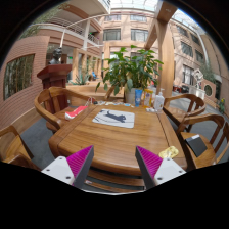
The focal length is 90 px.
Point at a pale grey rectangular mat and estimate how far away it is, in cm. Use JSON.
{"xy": [110, 120], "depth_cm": 58.0}
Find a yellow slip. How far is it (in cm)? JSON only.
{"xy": [170, 152], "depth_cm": 30.3}
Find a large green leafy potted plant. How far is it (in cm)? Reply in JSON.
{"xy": [133, 69], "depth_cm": 114.1}
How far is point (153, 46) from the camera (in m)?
4.751
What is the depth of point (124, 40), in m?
5.191
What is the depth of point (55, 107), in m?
1.026
